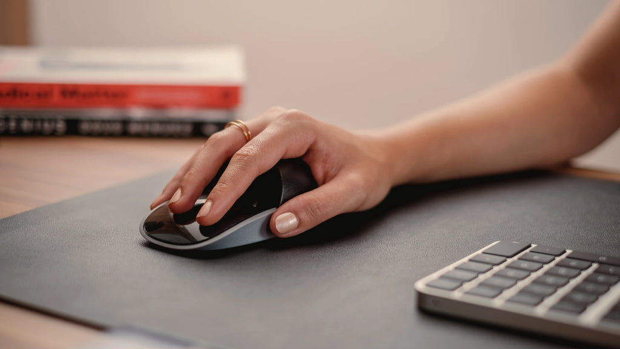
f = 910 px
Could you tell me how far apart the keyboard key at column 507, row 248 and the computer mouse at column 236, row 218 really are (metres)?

approximately 0.143 metres

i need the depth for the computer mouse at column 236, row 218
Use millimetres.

approximately 489 millimetres

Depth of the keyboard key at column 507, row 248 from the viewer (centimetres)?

approximately 46.7 centimetres

